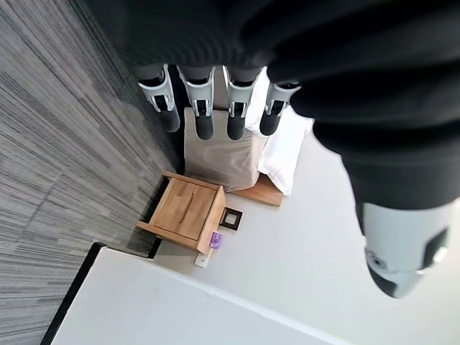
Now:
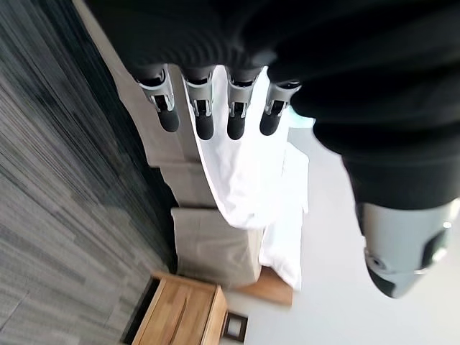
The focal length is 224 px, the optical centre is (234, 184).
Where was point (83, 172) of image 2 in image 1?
[100, 62]
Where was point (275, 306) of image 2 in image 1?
[266, 207]
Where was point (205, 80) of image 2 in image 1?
on the gripper
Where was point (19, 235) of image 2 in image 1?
[54, 114]
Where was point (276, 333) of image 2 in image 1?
[264, 226]
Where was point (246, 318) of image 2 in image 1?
[241, 212]
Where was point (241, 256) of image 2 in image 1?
[243, 161]
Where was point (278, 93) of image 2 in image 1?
on the gripper
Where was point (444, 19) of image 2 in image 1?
on the gripper
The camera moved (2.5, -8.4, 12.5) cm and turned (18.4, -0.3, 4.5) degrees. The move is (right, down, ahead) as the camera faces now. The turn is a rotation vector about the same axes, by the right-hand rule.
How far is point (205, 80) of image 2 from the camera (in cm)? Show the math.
Match in image 1: it moves with the camera, so can't triangulate
Depth by eye: about 13.3 cm
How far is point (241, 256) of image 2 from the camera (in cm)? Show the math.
Match in image 1: (243, 161)
Lens distortion: small
Without the rotation = (243, 161) rotated by (-18.4, 0.3, -4.5) degrees = (245, 233)
Shift in y = 233 - 256 = -23 px
Pixels from centre = 233 - 184 = 49 px
Depth = (focal length * move down - pixels from centre * move ahead) / shift = (224 * (-8.4) - 49 * 12.5) / (-23) = (-1881.6 - 612.5) / (-23) = -2494.1 / (-23) = 108.4 cm
